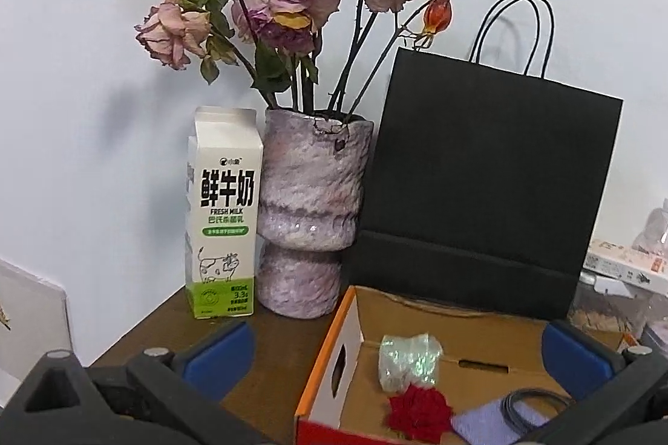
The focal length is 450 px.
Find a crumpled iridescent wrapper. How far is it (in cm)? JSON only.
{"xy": [408, 359], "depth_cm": 39.7}
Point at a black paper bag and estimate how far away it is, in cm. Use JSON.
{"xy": [492, 198], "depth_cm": 47.7}
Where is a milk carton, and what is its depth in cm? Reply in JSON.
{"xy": [224, 216], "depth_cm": 45.8}
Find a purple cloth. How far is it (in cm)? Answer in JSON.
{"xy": [483, 424], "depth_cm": 37.8}
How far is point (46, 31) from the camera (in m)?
0.580
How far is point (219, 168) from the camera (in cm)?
43.9
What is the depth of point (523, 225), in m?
0.478
